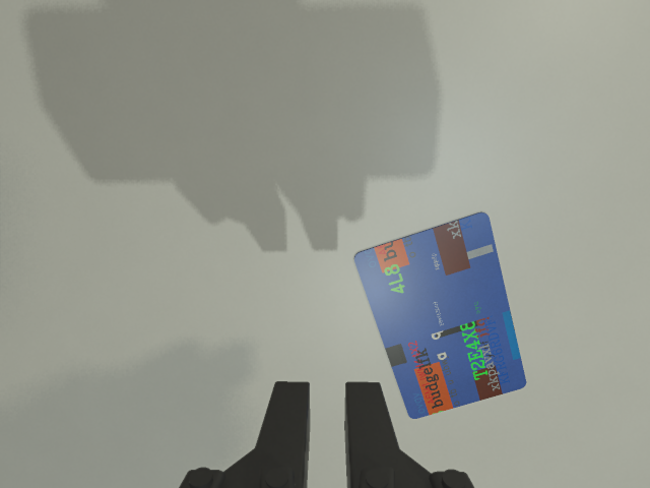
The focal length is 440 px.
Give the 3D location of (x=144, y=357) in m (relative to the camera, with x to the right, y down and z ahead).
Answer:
(-0.077, 0.048, 0.189)

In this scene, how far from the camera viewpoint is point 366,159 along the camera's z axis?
0.16 metres

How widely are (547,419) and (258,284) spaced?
0.482 ft

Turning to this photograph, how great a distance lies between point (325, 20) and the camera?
0.15 m

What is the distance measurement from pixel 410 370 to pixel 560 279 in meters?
0.07

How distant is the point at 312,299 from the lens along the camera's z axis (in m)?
0.18

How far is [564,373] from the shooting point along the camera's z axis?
0.20 meters

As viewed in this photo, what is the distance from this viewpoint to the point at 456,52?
0.15 metres

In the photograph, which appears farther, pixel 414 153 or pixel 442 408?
pixel 442 408

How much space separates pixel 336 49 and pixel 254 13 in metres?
0.03

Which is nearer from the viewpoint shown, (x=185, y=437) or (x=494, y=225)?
(x=494, y=225)

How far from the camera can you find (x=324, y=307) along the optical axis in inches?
7.17

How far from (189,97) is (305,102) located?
0.131 ft

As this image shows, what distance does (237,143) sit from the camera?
0.16 meters

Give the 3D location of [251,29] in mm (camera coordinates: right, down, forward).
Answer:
(-24, -70, 146)

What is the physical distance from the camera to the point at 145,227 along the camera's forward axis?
0.17 m
